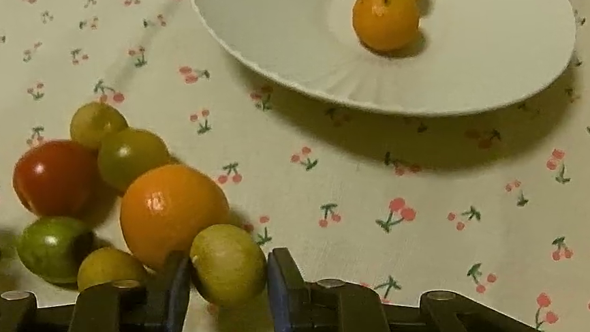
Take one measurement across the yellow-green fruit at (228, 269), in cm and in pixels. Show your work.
Actual span: about 2.4 cm
Opposite edges: (220, 224), (236, 307)
Span in pixels = sqrt((236 - 220)^2 + (307 - 224)^2) = 85 px
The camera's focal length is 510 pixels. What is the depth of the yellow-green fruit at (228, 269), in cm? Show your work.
Depth = focal length * actual span / span in pixels = 510 * 2.4 / 85 = 14.4 cm
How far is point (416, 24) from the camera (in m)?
0.252
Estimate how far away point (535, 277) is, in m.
0.178
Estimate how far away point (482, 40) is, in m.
0.255
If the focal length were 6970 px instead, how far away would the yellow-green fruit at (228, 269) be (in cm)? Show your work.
Depth = focal length * actual span / span in pixels = 6970 * 2.4 / 85 = 196.8 cm
